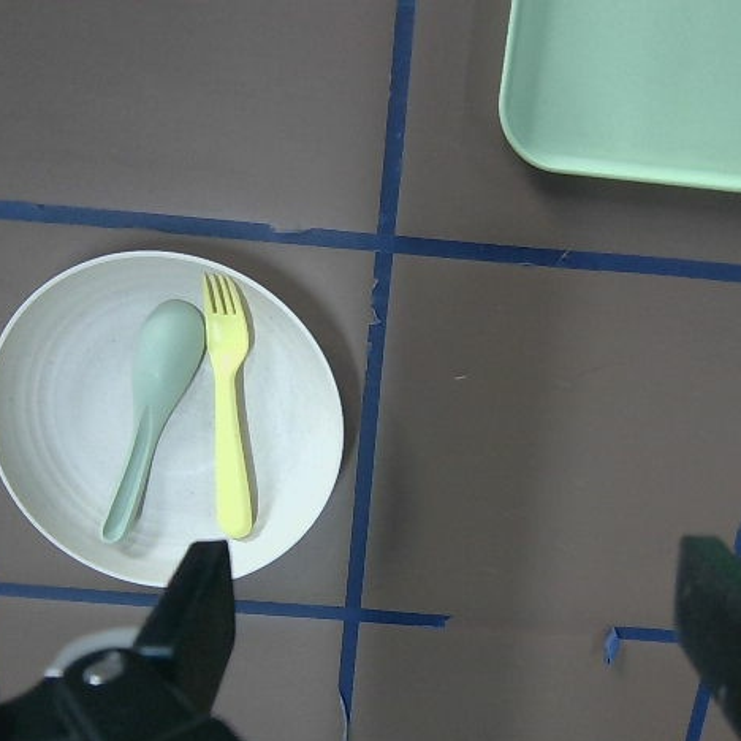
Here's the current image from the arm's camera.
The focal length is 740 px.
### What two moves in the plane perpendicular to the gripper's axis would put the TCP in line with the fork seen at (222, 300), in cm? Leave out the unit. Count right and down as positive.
(-11.5, -2.9)

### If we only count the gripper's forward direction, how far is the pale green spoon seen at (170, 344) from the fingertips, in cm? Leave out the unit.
25.4

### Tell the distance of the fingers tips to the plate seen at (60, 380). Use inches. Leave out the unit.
13.2

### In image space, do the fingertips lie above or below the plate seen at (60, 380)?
below

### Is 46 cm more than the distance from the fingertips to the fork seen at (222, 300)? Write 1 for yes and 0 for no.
1

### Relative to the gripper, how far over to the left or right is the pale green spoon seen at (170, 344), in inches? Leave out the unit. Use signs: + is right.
-5.7

